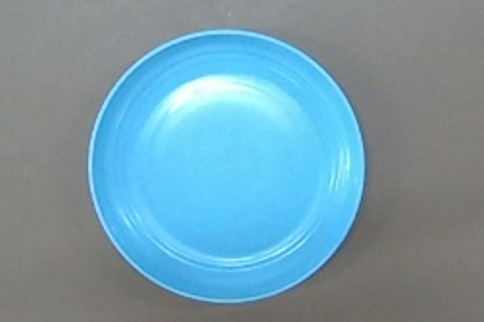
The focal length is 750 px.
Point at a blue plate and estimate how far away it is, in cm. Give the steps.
Position in the image: (229, 165)
Endpoints: (89, 166), (363, 166)
Size in the image = 363 − 89 = 274 px
Real size ≈ 19.7 cm
Distance from the camera = focal length × real size / size in the image = 750 × 19.7 / 274 = 53.9 cm
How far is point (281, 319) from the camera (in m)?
0.568
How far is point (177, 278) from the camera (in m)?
0.546
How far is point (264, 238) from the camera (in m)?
0.552
